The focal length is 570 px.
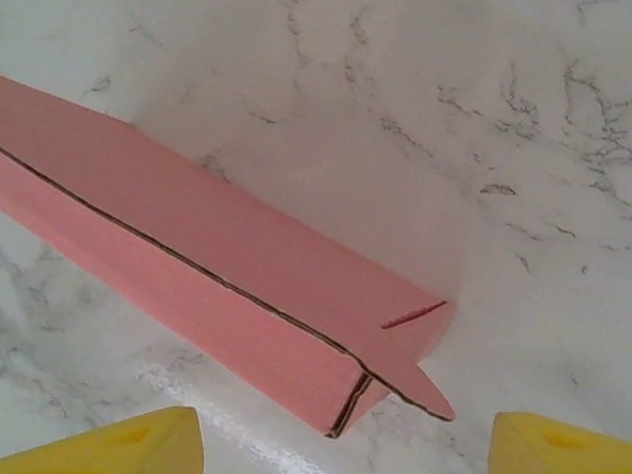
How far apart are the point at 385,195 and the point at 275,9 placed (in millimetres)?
113

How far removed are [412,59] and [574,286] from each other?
125 millimetres

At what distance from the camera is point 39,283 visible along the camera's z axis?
33.2cm

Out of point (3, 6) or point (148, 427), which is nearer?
point (148, 427)

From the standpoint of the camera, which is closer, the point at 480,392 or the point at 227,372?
the point at 480,392

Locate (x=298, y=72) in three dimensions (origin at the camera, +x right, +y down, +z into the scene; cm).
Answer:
(-0.8, -8.2, 28.2)

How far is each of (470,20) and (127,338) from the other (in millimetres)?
236

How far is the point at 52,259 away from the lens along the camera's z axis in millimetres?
329

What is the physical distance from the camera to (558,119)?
23.8 centimetres

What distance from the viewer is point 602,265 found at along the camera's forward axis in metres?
0.230

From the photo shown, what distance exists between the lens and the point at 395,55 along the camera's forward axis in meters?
0.265

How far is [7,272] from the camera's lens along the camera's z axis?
34.1 centimetres

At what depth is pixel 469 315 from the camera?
0.814 feet

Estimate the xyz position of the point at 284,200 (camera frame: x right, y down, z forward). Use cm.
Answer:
(-1.5, -1.8, 28.1)

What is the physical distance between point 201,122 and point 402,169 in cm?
11.1

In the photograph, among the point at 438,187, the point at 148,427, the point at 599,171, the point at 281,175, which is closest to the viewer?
the point at 148,427

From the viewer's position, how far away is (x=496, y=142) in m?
0.247
